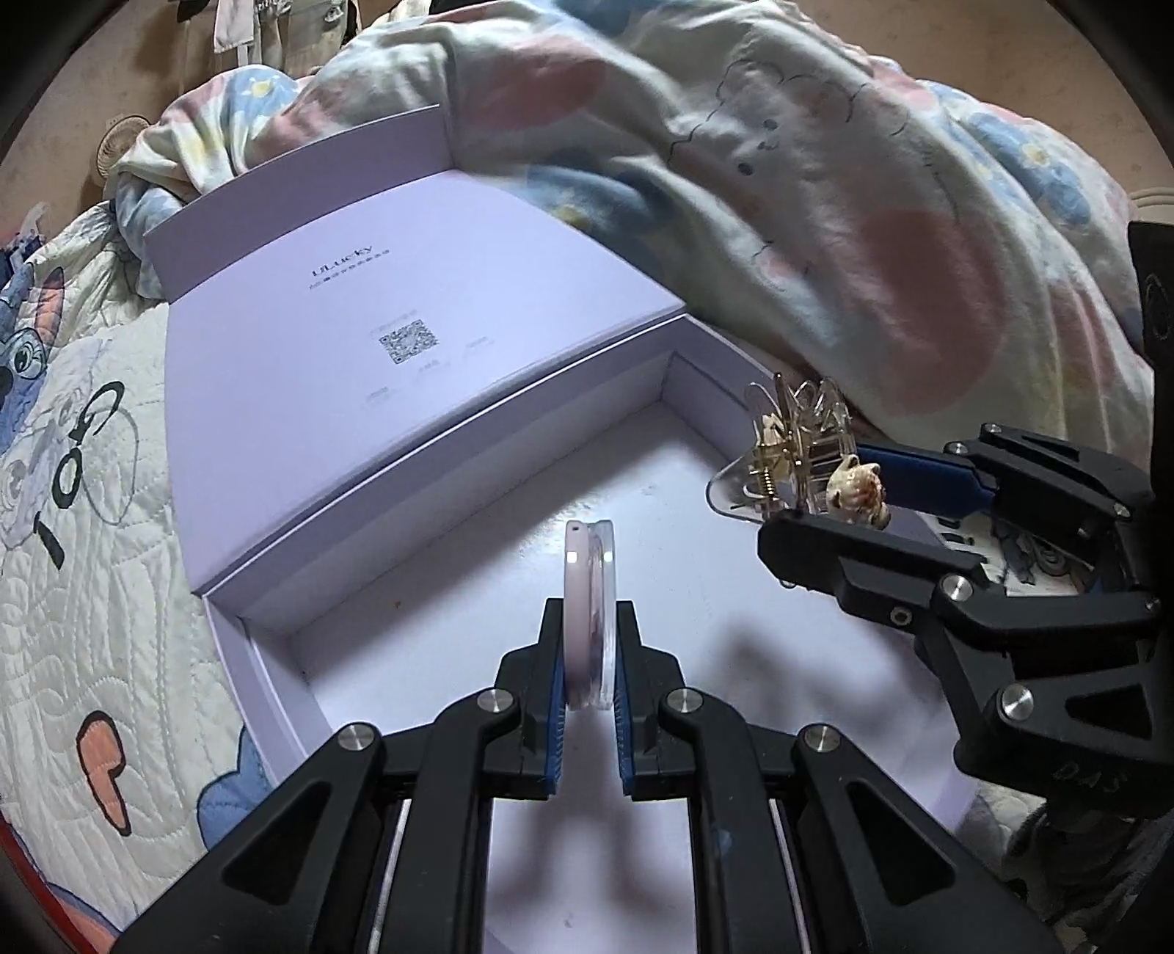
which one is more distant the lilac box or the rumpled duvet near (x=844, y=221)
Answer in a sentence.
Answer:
Looking at the lilac box and the rumpled duvet, the one further back is the rumpled duvet.
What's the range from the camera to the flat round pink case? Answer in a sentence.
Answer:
The depth of the flat round pink case is 9.2 centimeters.
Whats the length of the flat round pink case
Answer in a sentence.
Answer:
The maximum extent of the flat round pink case is roughly 4.4 centimeters.
